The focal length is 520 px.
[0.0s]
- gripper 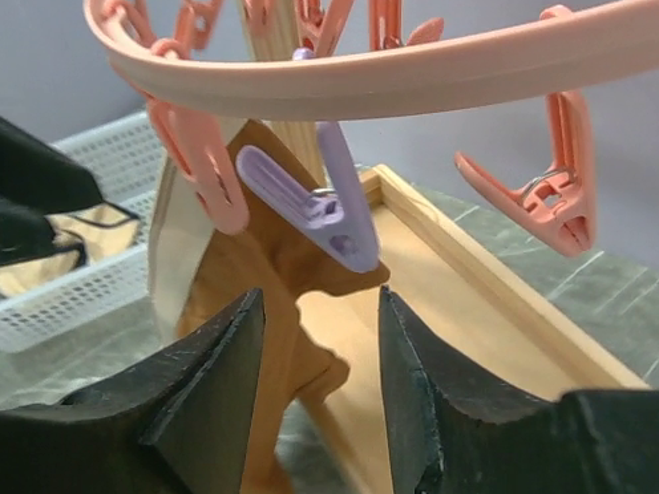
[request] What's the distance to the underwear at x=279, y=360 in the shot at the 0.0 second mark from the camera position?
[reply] About 12.0 inches from the camera.
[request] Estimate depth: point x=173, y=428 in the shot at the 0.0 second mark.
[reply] The depth is 2.9 inches.
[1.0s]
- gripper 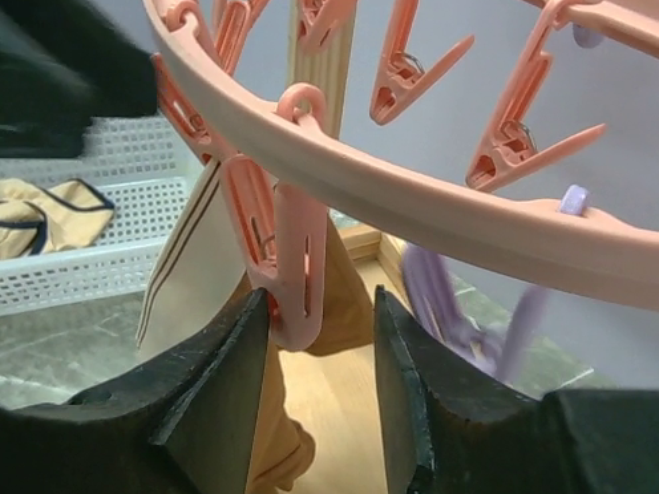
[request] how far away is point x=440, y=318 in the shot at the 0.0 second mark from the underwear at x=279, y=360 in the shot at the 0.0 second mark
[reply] The distance is about 10.7 inches.
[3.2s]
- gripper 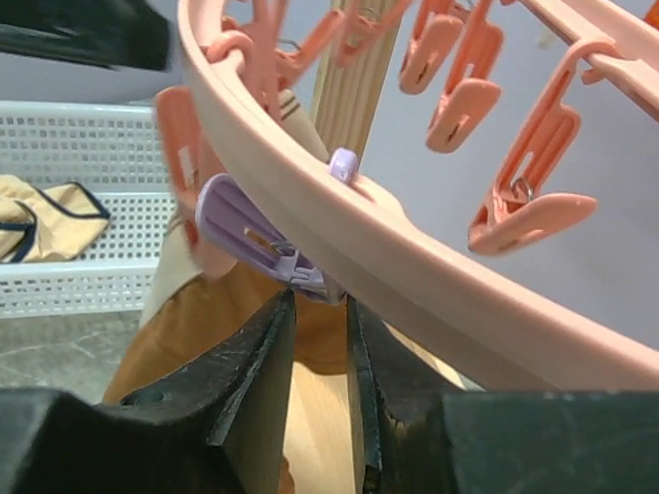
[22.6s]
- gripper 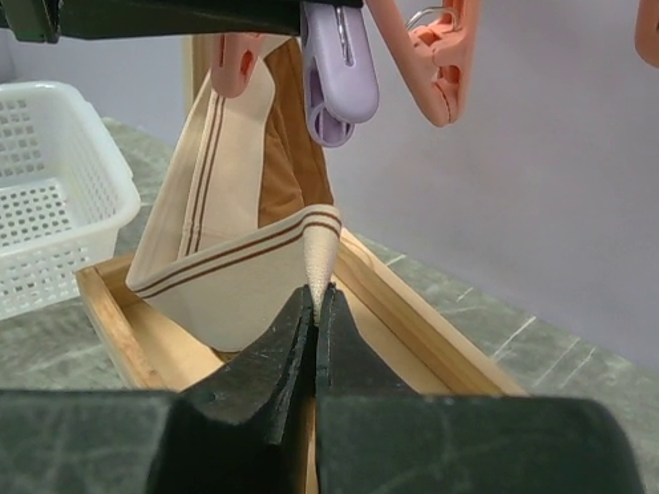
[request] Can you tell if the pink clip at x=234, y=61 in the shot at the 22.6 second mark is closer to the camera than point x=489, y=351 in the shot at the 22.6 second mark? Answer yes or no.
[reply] Yes
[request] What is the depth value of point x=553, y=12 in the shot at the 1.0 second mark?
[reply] Roughly 5.4 inches.
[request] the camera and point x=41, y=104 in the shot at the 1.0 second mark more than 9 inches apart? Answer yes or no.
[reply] No
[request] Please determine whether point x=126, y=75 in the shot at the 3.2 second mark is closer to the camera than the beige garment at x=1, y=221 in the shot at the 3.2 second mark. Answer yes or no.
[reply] No
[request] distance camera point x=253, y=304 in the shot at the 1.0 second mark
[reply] Approximately 5.2 inches.
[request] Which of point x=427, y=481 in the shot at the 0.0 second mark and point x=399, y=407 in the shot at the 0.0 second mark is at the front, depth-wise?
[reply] Point x=427, y=481 in the shot at the 0.0 second mark is the nearer one.
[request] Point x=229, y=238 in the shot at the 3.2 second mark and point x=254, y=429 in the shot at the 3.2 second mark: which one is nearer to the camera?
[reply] That would be point x=254, y=429 in the shot at the 3.2 second mark.
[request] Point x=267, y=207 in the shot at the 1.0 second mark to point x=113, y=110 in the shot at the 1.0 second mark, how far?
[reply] It comes to 1.8 inches.
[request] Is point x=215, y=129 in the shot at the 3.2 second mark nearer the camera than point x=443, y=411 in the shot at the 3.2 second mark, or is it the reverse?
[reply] That's point x=443, y=411 in the shot at the 3.2 second mark.
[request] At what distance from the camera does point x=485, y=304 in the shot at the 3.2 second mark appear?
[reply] 2.8 inches from the camera.
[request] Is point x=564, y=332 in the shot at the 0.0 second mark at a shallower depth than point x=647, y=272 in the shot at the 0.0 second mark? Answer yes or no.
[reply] Yes
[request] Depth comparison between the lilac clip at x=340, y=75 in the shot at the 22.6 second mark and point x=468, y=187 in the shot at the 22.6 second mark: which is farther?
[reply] Point x=468, y=187 in the shot at the 22.6 second mark sits farther back.
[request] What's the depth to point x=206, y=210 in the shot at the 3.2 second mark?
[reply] About 4.9 inches.
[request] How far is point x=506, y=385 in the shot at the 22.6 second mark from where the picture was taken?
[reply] Point x=506, y=385 in the shot at the 22.6 second mark sits about 15.8 inches away.
